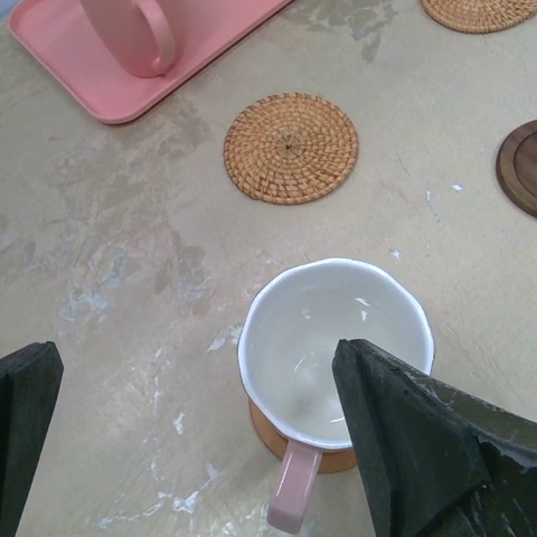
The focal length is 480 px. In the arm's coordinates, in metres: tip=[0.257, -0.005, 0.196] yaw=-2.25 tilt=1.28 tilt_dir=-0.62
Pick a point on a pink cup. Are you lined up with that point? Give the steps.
Pink cup: at (135, 25)
Where the gripper would land if lowered vertically: (265, 429)
Gap right in the picture ≈ -0.083 m
Gap up in the picture ≈ 0.295 m
Picture right, in the arm's axes = (cos(yaw), sin(yaw)) = (cos(-2.25), sin(-2.25)) = (-0.628, -0.778)
Picture up, in the arm's axes = (-sin(yaw), cos(yaw)) = (0.778, -0.628)
Move = gap right * picture right + gap up * picture up = -0.083 * (-0.628, -0.778) + 0.295 * (0.778, -0.628) = (0.282, -0.121) m
Target = tip + move = (0.257, -0.005) + (0.282, -0.121) = (0.539, -0.126) m
Distance to move = sqrt(0.282^2 + (-0.121)^2) = 0.307 m
Lined up (within 0.02 m)? 0.307 >= 0.02, so no
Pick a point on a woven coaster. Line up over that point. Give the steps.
Woven coaster: at (291, 142)
Where the gripper would land if lowered vertically: (265, 429)
Gap right in the picture ≈ 0.029 m
Gap up in the picture ≈ 0.220 m
Picture right, in the arm's axes = (cos(yaw), sin(yaw)) = (cos(-2.25), sin(-2.25)) = (-0.628, -0.778)
Picture up, in the arm's axes = (-sin(yaw), cos(yaw)) = (0.778, -0.628)
Move = gap right * picture right + gap up * picture up = 0.029 * (-0.628, -0.778) + 0.220 * (0.778, -0.628) = (0.153, -0.161) m
Target = tip + move = (0.257, -0.005) + (0.153, -0.161) = (0.410, -0.166) m
Distance to move = sqrt(0.153^2 + (-0.161)^2) = 0.222 m
Lined up already (within 0.02 m)? 0.222 >= 0.02, so no
